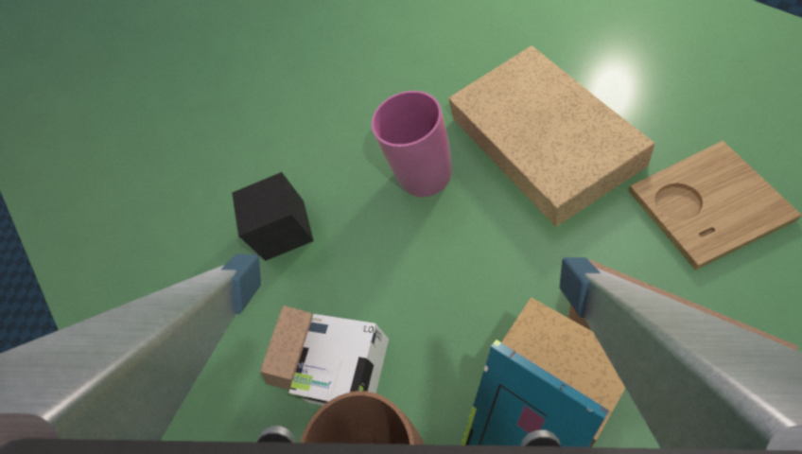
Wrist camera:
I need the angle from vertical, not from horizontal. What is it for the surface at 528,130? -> 90 degrees
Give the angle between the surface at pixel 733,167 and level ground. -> 0 degrees
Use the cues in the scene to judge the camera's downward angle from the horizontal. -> 57 degrees
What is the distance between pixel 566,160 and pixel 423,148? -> 0.139 meters
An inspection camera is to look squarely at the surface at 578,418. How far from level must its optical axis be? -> 31 degrees
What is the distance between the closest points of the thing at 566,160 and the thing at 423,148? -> 0.034 meters
